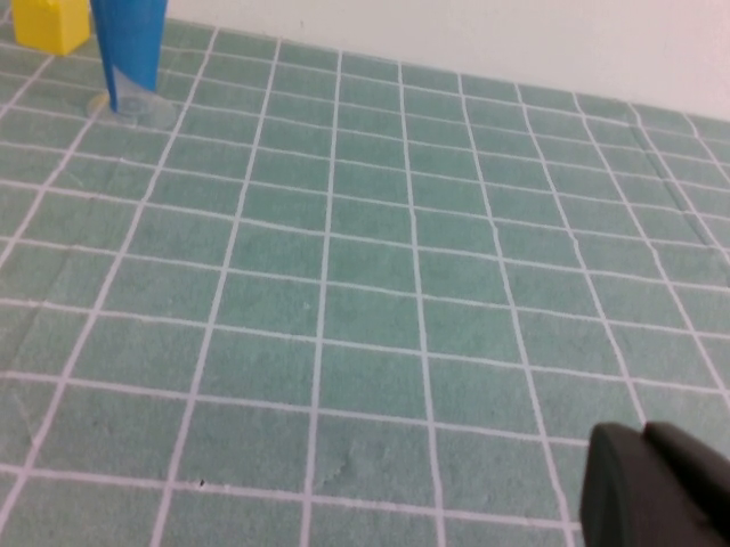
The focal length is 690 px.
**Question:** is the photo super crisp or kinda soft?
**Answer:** it's a bit soft and grainy, but the grid lines are still easy to make out.

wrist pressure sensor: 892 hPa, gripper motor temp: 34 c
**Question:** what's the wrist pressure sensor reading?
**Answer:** the wrist pressure sensor reads 892 hPa.

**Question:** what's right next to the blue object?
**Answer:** there's a yellow block-like thing just to the left of it.

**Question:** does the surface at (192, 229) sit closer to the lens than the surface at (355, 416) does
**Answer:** nope

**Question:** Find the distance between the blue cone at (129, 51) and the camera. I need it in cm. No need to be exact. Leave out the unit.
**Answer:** 40

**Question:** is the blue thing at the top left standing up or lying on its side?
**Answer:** standing up

